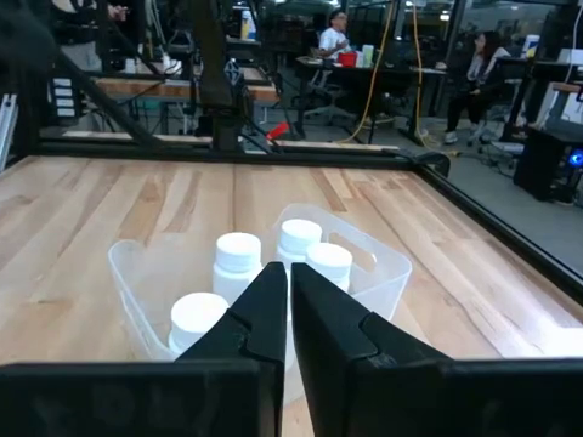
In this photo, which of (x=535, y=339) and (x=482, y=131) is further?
(x=482, y=131)

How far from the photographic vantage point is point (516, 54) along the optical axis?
13.161 ft

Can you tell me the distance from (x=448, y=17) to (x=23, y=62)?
15.075 ft

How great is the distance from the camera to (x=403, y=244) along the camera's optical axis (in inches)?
20.15

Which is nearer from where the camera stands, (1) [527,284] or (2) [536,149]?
(1) [527,284]

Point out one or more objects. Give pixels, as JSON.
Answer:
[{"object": "basket", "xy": [371, 273]}]

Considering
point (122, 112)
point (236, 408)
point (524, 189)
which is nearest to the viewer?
point (236, 408)

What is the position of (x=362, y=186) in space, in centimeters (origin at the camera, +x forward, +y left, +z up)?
(69.9, -12.1, 5.6)

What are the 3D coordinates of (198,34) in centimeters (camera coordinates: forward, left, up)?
(59.4, 14.3, 28.1)

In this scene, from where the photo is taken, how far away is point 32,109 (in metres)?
0.667

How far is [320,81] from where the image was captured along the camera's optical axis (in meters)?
4.032

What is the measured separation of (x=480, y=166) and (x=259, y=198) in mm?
4052

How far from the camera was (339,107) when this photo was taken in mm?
4159

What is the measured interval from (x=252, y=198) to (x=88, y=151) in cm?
34.3

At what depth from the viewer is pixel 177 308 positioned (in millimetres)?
237

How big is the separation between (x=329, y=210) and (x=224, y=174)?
21.0cm

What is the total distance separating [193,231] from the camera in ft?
1.605

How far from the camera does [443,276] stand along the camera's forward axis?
1.485ft
